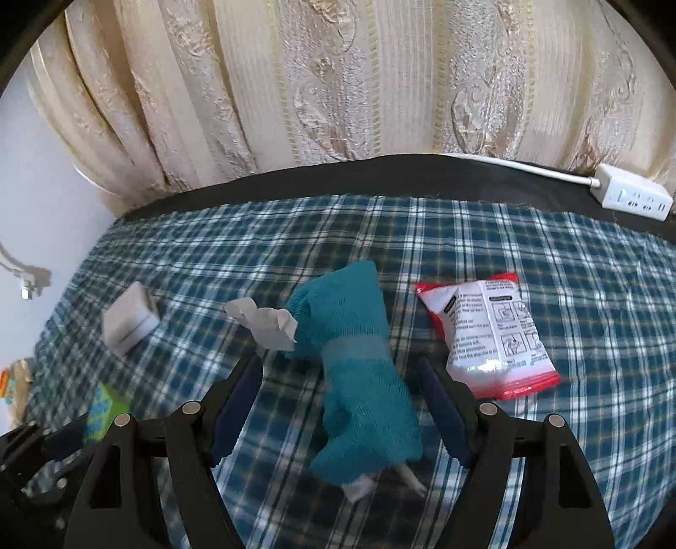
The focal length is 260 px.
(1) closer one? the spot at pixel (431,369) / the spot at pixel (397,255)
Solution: the spot at pixel (431,369)
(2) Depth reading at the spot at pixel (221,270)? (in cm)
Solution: 21 centimeters
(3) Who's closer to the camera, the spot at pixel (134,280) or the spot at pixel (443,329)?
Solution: the spot at pixel (443,329)
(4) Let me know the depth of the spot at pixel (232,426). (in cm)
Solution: 7 centimeters
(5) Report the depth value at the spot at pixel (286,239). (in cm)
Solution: 22 centimeters
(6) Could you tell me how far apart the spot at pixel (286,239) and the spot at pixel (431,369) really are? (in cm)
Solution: 17 centimeters
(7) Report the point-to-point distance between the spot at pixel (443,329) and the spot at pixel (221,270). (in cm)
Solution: 19 centimeters
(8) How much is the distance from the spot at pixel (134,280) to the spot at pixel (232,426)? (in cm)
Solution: 29 centimeters
